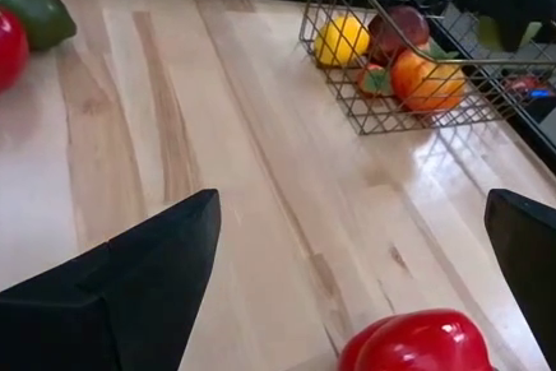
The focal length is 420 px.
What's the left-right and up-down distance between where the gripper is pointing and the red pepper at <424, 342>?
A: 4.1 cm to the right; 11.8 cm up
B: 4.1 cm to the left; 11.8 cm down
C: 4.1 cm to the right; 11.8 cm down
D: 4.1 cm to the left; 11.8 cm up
C
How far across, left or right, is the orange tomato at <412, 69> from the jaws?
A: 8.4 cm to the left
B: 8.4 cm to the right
B
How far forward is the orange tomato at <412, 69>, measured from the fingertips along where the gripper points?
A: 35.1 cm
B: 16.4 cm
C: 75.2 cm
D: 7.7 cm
A
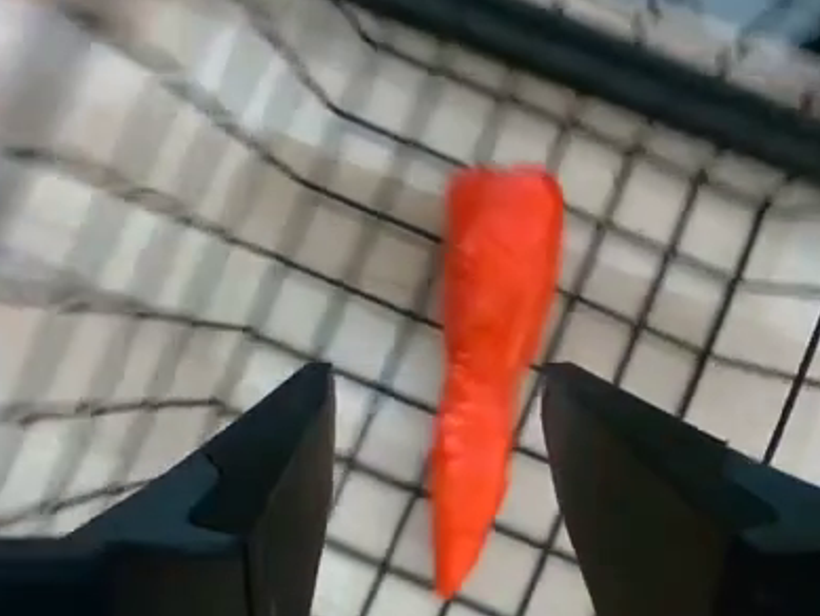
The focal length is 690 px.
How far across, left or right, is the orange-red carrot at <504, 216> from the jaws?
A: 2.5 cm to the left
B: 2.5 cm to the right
B
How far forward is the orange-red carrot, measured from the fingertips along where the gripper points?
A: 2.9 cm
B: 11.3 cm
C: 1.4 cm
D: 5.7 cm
B
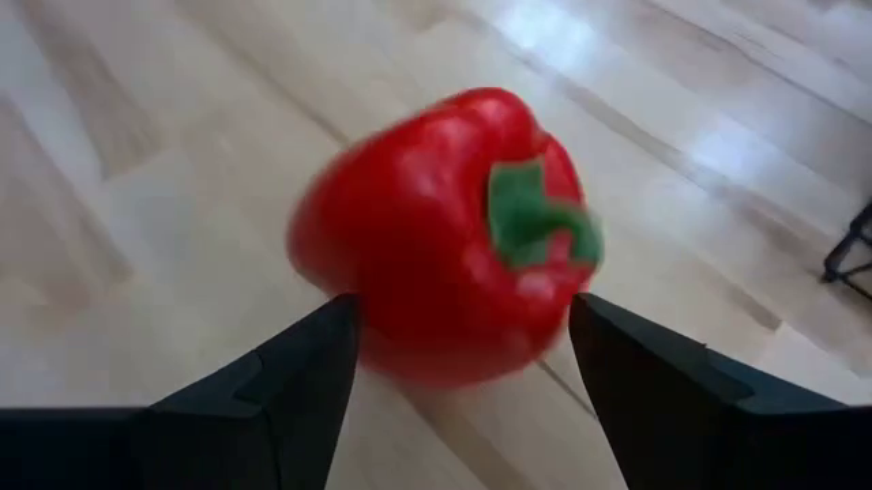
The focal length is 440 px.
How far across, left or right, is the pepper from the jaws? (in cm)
0.8 cm to the left
